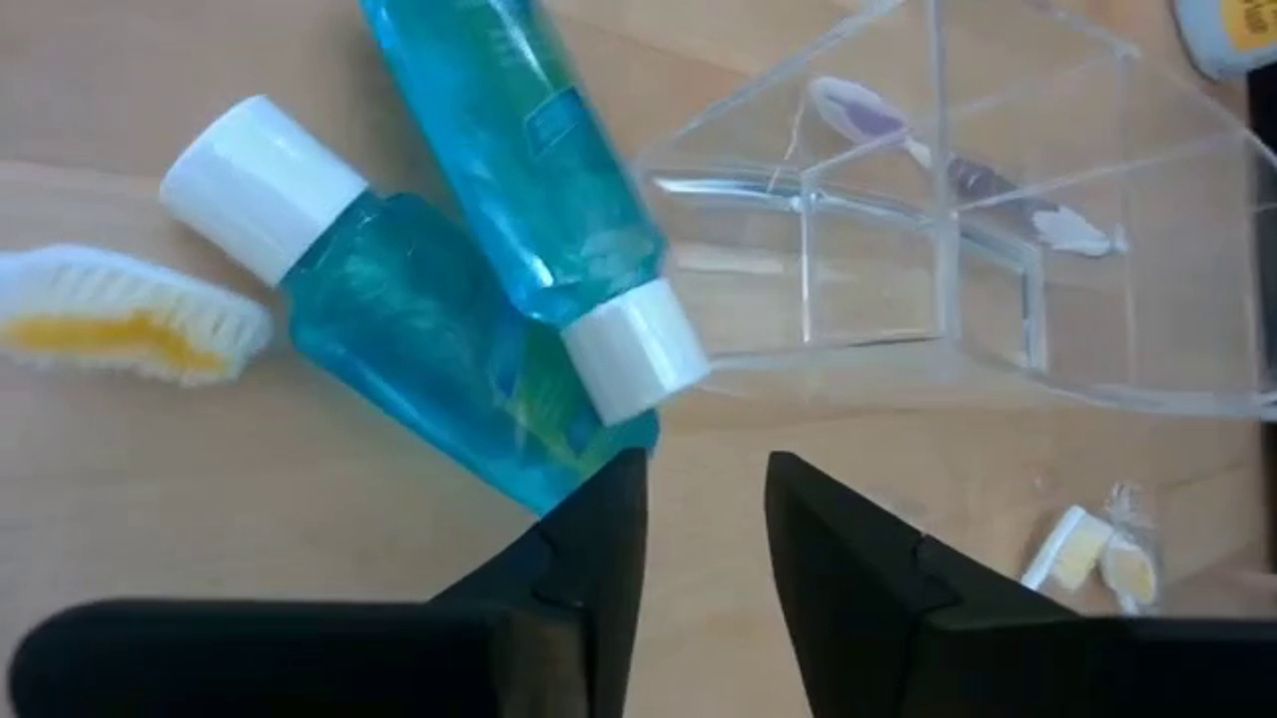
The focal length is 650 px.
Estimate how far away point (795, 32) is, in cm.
18.9
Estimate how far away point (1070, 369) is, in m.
0.273
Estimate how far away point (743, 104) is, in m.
0.176
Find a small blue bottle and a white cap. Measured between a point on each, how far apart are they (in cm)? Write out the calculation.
Small blue bottle: pixel (410, 326), depth ≈ 10.7 cm
White cap: pixel (260, 188), depth ≈ 9.7 cm
Difference across the image ≈ 2.8 cm
Depth difference = 10.7 − 9.7 = 1.0 cm
Straight-line distance = √(difference across the image² + depth difference²) = √(2.8² + 1.0²) = 3.0 cm
